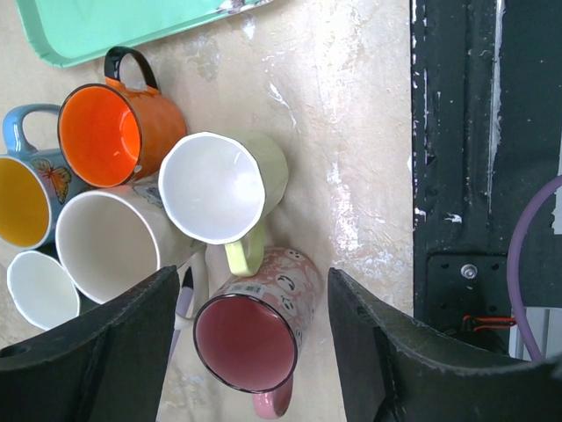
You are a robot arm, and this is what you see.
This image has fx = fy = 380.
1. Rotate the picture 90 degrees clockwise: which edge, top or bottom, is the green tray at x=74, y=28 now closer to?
top
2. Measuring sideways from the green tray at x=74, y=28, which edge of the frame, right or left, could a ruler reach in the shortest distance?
left
